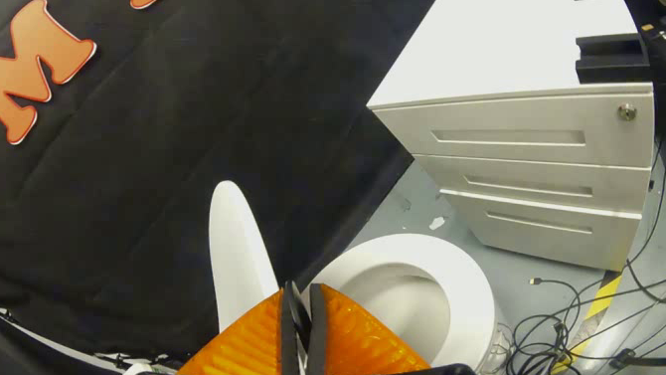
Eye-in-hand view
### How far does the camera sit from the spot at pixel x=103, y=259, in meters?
Estimated at 0.895 m.

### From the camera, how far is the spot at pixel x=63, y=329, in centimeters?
I'd say 87.0 cm.

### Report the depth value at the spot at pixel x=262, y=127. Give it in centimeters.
111.5 cm from the camera.

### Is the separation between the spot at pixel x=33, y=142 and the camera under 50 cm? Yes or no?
No

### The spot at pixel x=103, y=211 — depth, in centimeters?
Close to 85.6 cm.

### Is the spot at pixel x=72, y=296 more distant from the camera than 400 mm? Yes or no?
Yes

